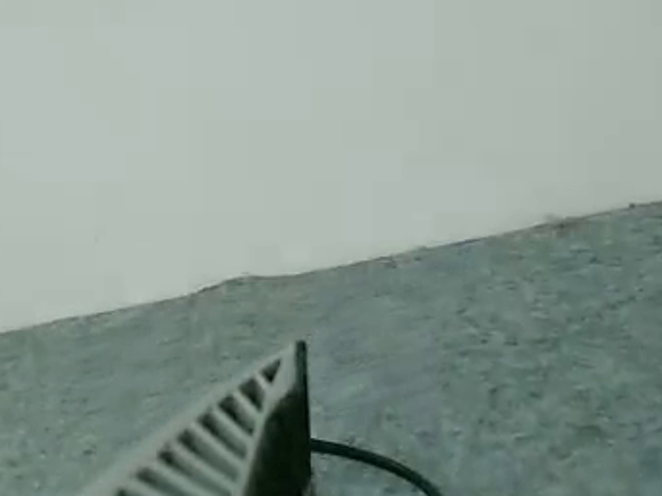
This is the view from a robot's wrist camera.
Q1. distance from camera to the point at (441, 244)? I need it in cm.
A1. About 50.2 cm.

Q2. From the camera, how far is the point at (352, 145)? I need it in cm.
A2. Estimated at 47.5 cm.

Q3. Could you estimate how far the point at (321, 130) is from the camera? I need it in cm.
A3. Roughly 47.0 cm from the viewpoint.

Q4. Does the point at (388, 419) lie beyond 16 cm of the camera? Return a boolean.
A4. True

